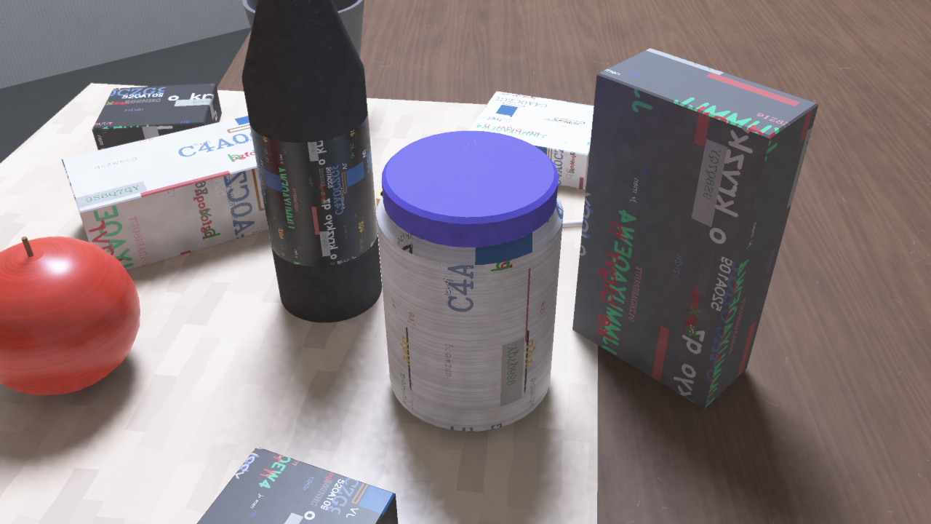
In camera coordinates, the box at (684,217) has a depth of 37 cm.
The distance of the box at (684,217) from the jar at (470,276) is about 10 cm.
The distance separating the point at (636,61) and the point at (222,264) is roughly 28 cm.
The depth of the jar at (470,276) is 34 cm.
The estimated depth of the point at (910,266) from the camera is 51 cm.
